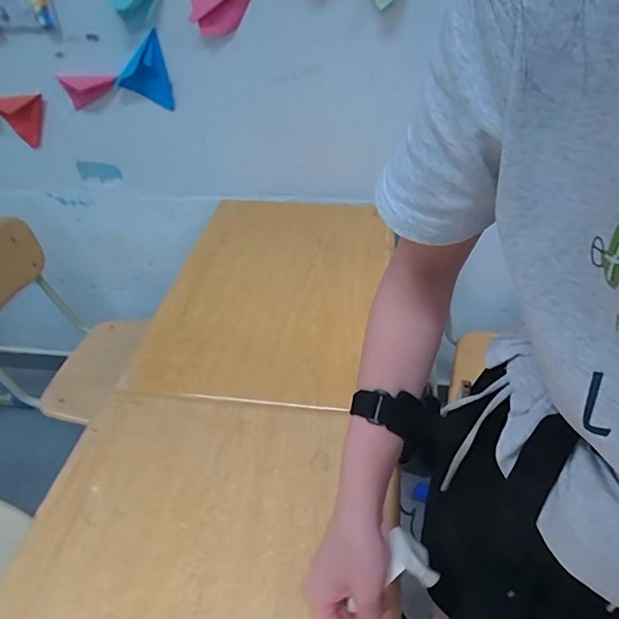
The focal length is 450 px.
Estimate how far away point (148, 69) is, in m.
1.065
